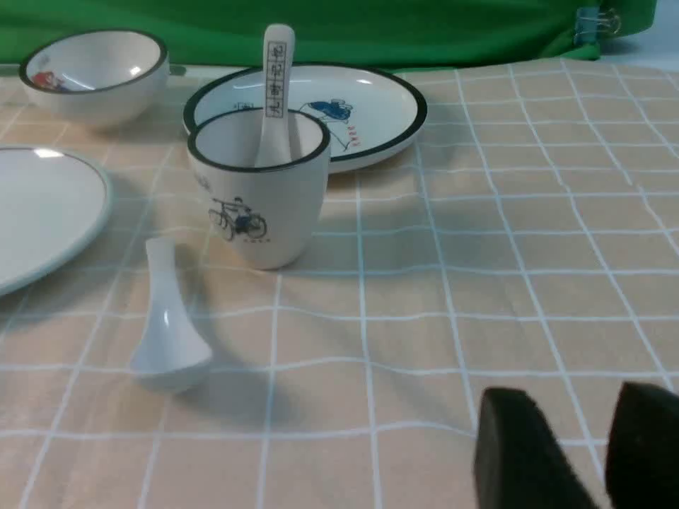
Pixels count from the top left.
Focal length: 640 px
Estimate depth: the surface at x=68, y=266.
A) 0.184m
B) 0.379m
B) 0.379m
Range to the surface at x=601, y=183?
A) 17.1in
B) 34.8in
A) 17.1in
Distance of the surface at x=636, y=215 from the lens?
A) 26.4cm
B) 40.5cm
B) 40.5cm
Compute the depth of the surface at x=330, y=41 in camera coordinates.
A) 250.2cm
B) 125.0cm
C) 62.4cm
C) 62.4cm
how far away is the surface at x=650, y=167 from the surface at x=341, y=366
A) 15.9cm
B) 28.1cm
B) 28.1cm
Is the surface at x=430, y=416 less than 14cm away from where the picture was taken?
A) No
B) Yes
A) No
